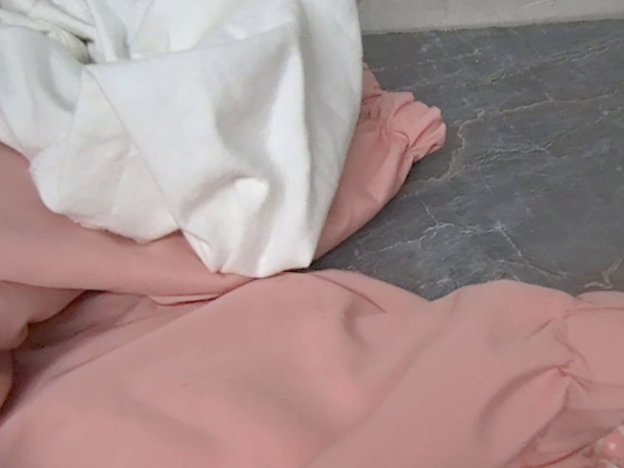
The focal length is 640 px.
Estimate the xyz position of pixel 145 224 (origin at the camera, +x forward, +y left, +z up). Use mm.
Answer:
(234, 52, 2)

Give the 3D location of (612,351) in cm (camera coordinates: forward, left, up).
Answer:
(15.3, -7.8, -2.9)

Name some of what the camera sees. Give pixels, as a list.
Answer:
- pink sleeve (334, 440)

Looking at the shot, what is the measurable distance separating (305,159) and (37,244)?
8.5 centimetres

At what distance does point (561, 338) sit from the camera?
0.156 meters

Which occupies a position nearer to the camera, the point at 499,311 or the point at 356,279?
the point at 499,311

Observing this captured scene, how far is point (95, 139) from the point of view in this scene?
22.2 centimetres

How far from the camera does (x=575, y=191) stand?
28.2 centimetres

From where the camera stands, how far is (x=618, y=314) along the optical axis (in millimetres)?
160

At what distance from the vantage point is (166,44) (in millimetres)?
258

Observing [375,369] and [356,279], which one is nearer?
[375,369]

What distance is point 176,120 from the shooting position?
21.0 centimetres

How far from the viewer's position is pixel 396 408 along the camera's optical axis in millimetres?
160

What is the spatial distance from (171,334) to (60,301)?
39 mm

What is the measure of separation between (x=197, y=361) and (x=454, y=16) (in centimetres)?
32.2

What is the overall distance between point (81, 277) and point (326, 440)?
0.308 ft

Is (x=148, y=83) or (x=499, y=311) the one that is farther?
(x=148, y=83)

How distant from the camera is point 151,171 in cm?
21.7
